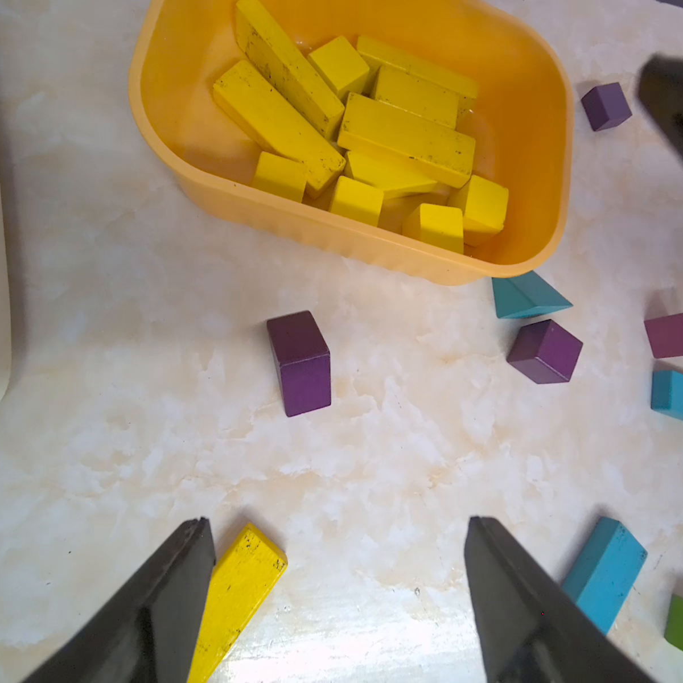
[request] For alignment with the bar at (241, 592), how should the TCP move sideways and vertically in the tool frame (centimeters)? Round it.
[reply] 5cm left; 12cm down
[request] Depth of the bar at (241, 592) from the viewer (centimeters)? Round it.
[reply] 20cm
